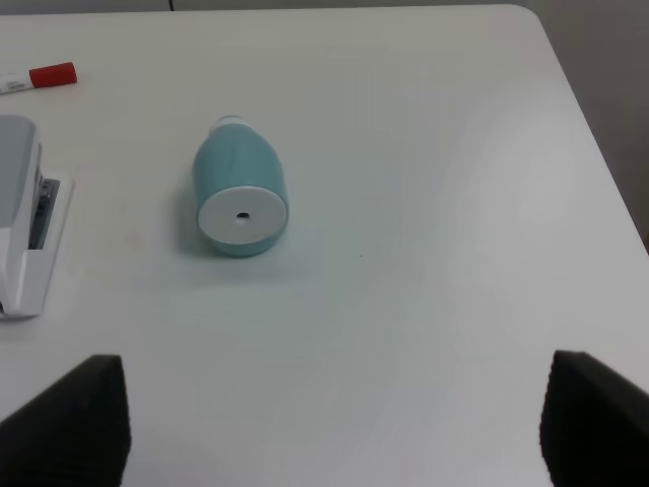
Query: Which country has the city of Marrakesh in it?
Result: Marrakesh is in Morocco.
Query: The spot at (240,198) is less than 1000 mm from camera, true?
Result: Yes.
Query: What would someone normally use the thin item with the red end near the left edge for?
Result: Probably writing or drawing
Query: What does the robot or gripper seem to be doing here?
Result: Possibly reaching for a tabletop object
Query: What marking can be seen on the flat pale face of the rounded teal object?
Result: There is a small dark spot in the middle of the pale face.
